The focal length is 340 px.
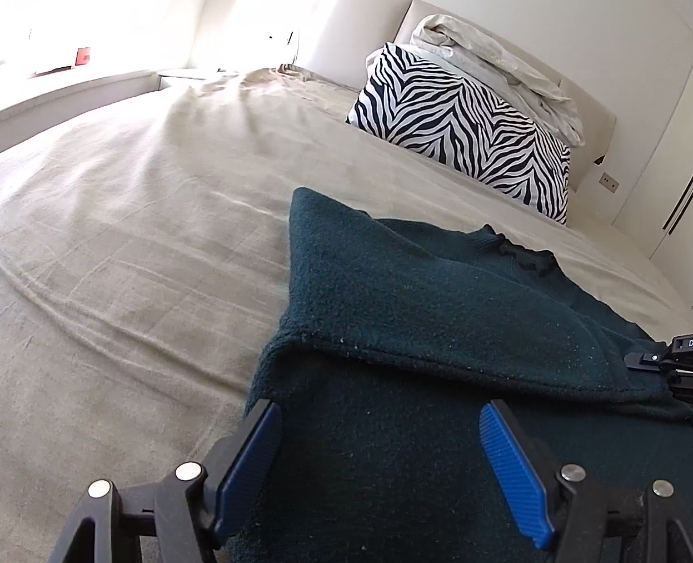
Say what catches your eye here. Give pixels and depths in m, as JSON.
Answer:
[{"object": "sweater", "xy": [407, 473], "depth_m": 0.122}]

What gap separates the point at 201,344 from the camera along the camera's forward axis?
144 millimetres

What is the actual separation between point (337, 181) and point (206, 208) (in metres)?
0.17

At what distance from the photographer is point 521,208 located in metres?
0.63

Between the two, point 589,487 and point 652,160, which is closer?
point 589,487

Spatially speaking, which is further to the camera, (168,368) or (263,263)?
(263,263)

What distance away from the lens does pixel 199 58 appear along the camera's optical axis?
1498 mm

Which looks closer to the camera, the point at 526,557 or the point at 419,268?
the point at 526,557

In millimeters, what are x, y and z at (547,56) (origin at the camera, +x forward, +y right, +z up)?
(1355, 1069, 1300)

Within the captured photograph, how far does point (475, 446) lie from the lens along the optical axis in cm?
14.2

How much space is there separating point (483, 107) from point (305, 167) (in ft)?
1.97

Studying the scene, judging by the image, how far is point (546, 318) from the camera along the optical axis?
241 mm

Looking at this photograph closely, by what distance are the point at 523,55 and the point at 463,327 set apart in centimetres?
189.2

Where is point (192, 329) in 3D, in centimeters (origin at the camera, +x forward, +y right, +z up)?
(14.8, -7.3, -2.1)

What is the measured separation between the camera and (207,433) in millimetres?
112

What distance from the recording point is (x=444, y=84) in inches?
27.75

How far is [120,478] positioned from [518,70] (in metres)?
1.12

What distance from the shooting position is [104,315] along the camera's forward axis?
5.19 inches
